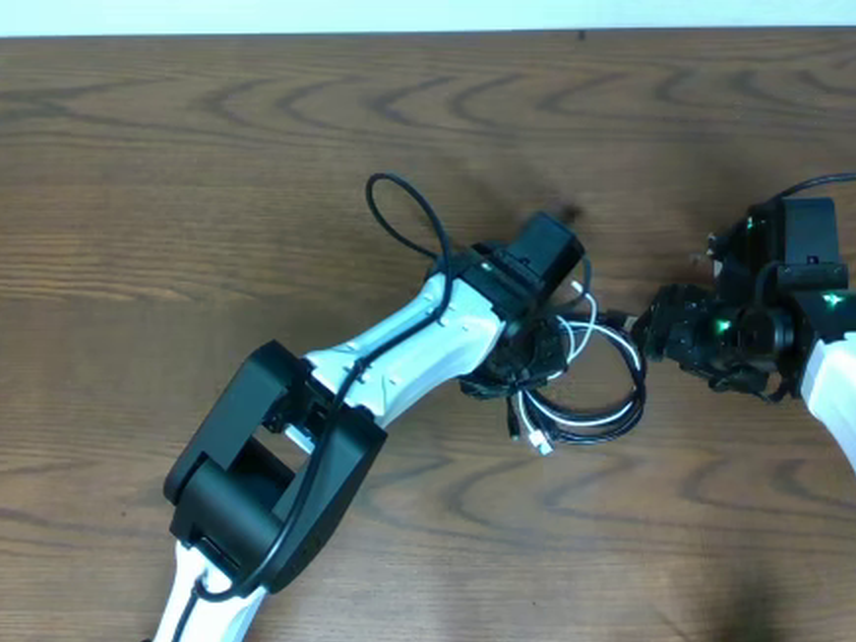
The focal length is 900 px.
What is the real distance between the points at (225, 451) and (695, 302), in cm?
43.5
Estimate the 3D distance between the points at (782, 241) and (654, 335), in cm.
15.1
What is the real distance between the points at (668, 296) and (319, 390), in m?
0.382
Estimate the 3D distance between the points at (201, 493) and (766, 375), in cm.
50.1
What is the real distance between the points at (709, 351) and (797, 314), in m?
0.153
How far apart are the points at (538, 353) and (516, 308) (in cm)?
18.3
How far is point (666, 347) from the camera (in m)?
0.745
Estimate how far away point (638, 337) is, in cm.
82.1
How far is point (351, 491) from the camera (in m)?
0.513
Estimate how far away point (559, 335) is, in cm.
82.4
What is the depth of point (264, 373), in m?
0.509
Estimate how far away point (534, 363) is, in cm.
82.2
